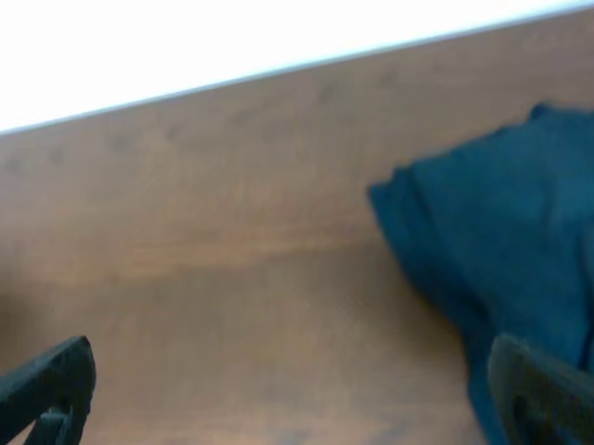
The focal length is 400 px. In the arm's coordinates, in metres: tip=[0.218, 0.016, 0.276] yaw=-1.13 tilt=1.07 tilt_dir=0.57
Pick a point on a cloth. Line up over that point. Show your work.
Cloth: at (535, 220)
Spot straight below the gripper: below the picture
Error right in the picture ≈ 0.184 m
Error up in the picture ≈ 0.205 m
Picture right, in the arm's axes = (cos(yaw), sin(yaw)) = (cos(-1.13), sin(-1.13)) = (0.427, -0.904)
Picture up, in the arm's axes = (-sin(yaw), cos(yaw)) = (0.904, 0.427)
Move = error right × picture right + error up × picture up = 0.184 × (0.427, -0.904) + 0.205 × (0.904, 0.427) = (0.264, -0.079) m
New position = tip + move = (0.218, 0.016) + (0.264, -0.079) = (0.482, -0.063) m
Distance to move = √(0.264² + (-0.079)²) = 0.276 m
Already lined up (within 0.02 m)? 0.276 ≥ 0.02, so no
